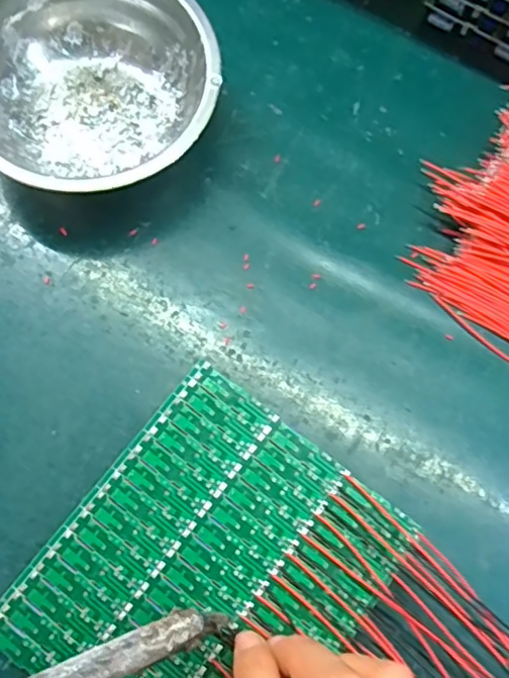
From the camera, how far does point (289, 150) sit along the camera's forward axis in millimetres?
336

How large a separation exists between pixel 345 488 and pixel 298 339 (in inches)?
3.02

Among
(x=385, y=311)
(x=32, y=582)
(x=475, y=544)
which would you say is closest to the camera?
(x=32, y=582)

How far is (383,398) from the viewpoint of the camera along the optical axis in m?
0.30

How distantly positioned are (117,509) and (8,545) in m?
0.06

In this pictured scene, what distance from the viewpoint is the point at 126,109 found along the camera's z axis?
1.101 feet

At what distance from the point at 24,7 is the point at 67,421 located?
0.21m

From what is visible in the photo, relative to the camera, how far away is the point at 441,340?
0.31 metres

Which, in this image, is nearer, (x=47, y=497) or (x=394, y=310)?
(x=47, y=497)

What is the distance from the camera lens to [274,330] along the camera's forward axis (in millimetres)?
308

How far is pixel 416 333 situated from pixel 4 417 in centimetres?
20.5

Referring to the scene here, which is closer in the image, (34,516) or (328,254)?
(34,516)

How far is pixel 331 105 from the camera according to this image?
1.133ft

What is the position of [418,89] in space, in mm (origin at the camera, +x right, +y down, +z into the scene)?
(89, -136, 351)

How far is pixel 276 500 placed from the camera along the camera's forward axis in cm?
27.1

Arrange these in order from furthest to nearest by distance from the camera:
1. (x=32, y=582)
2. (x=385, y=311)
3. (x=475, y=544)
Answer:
1. (x=385, y=311)
2. (x=475, y=544)
3. (x=32, y=582)

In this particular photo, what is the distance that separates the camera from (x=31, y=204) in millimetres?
319

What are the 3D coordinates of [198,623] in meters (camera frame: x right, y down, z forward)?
(-0.021, 0.106, 0.221)

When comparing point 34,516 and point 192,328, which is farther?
point 192,328

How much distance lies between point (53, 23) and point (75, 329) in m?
0.17

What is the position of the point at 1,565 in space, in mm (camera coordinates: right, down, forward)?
(-114, 102, 265)

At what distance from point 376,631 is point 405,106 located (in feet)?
0.88

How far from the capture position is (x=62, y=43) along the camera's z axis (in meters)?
0.34
